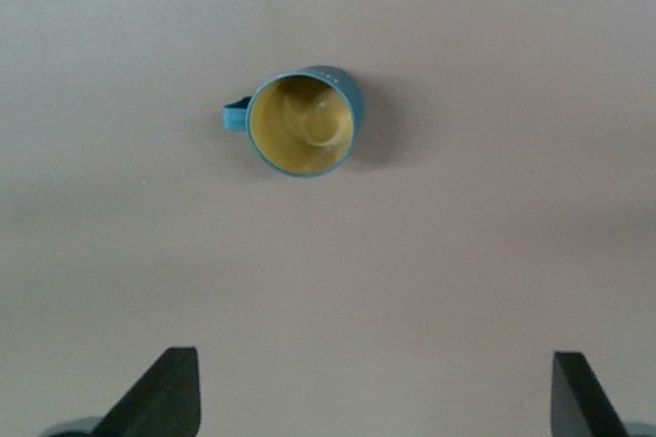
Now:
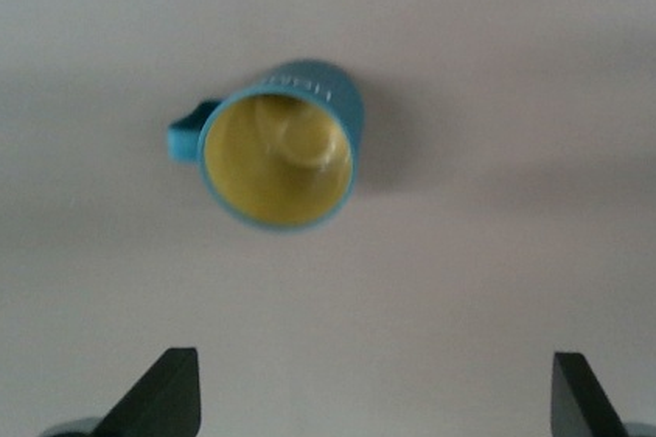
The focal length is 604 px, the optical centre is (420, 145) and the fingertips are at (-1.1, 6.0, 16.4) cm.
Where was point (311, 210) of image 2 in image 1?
[324, 165]
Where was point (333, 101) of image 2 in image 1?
[339, 85]
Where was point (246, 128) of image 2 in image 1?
[276, 116]
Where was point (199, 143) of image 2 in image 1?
[246, 116]
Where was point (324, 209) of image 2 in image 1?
[334, 162]
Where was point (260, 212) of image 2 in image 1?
[286, 167]
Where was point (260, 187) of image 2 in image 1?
[287, 152]
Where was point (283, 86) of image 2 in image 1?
[304, 71]
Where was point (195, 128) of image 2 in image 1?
[242, 106]
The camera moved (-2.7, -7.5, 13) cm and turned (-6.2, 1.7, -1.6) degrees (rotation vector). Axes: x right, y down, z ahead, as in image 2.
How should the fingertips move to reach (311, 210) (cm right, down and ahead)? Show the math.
Same point in image 1: (324, 165)
Lens distortion: small
With the camera's turn undone = (324, 165) rotated by (6.2, -1.7, 1.6) degrees = (306, 97)
Parallax in y = 97 - 210 = -113 px
Pixels from centre = 97 - 145 = -48 px
Depth = (focal length * move down - pixels from centre * move ahead) / parallax = (604 * (-7.5) - (-48) * 13) / (-113) = (-4530 - (-624)) / (-113) = -3906 / (-113) = 34.6 cm
Right of the camera = (x - centre x) * depth / focal length = (311 - 420) * 34.6 / 604 = -6.2 cm
Down from the camera = (y - centre y) * depth / focal length = (210 - 145) * 34.6 / 604 = 3.7 cm
From the fingertips = (right, down, depth) - fingertips = (-6.2, 3.7, 34.6) - (-1.1, 6.0, 16.4) = (-5.1, -2.3, 18.2) cm
Is that point where the fingertips would close? no
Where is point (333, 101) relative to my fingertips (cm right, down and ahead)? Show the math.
Same point in image 1: (339, 85)
Lens distortion: small
With the camera's turn undone = (339, 85) rotated by (6.2, -1.7, 1.6) degrees = (322, 15)
Parallax in y = 15 - 101 = -86 px
Pixels from centre = 15 - 145 = -130 px
Depth = (focal length * move down - pixels from centre * move ahead) / parallax = (604 * (-7.5) - (-130) * 13) / (-86) = (-4530 - (-1690)) / (-86) = -2840 / (-86) = 33.0 cm
Right of the camera = (x - centre x) * depth / focal length = (333 - 420) * 33.0 / 604 = -4.8 cm
Down from the camera = (y - centre y) * depth / focal length = (101 - 145) * 33.0 / 604 = -2.4 cm
From the fingertips = (right, down, depth) - fingertips = (-4.8, -2.4, 33.0) - (-1.1, 6.0, 16.4) = (-3.7, -8.4, 16.6) cm
Is that point where the fingertips would close? no
